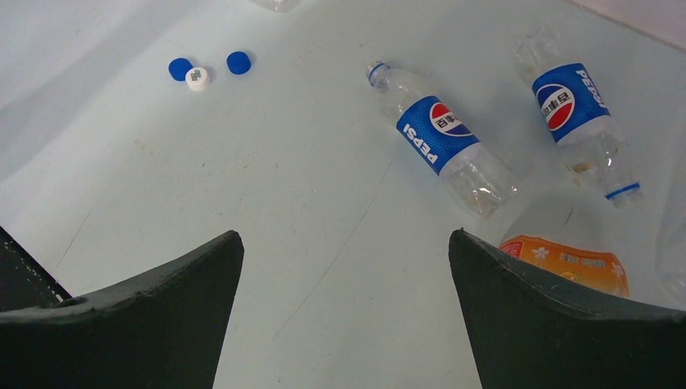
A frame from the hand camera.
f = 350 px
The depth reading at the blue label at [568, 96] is 382 mm.
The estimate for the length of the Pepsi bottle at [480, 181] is 226 mm.
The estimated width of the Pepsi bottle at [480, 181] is 56 mm.
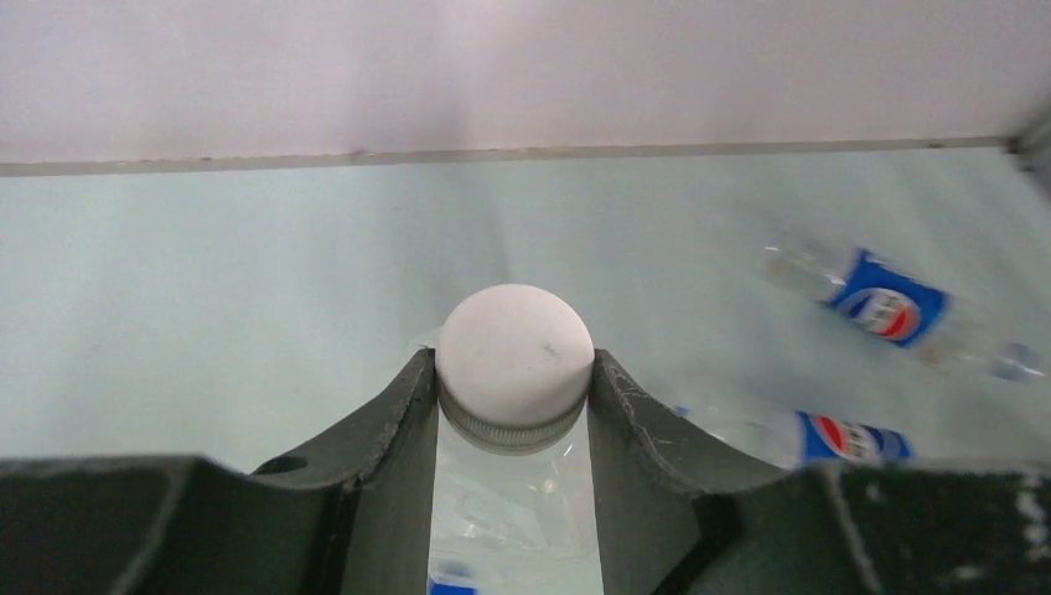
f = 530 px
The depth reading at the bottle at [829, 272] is 455 mm.
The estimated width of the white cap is 37 mm.
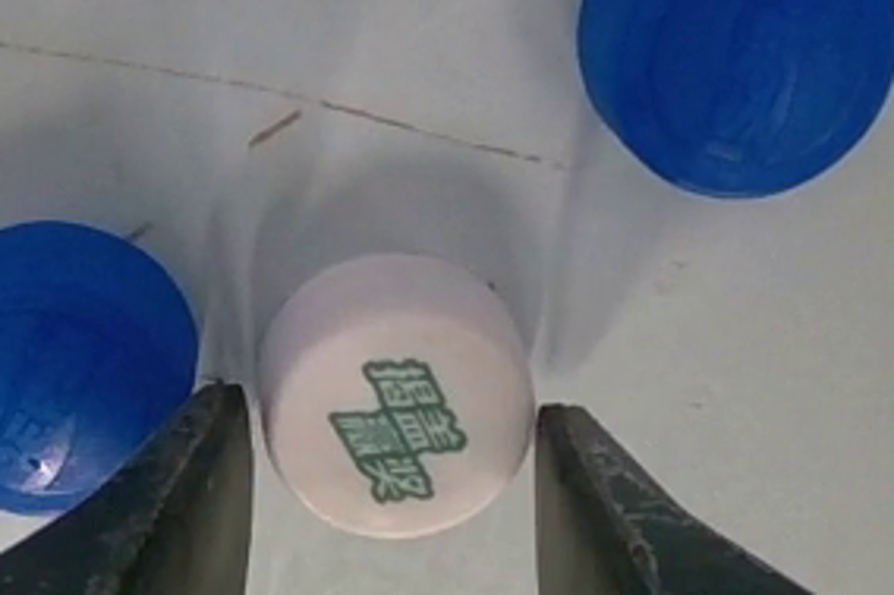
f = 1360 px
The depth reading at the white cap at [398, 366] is 141 mm.
